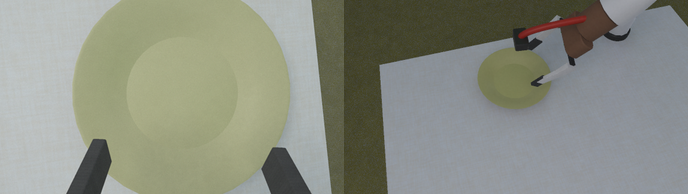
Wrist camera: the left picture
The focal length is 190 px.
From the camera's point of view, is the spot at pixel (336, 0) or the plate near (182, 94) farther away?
spot at pixel (336, 0)

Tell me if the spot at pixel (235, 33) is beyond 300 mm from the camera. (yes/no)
No.

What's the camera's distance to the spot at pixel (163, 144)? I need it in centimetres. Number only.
19.6

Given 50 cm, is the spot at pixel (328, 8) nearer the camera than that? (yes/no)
No.

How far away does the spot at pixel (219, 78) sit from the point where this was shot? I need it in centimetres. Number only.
20.1

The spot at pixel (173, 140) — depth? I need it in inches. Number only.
7.7

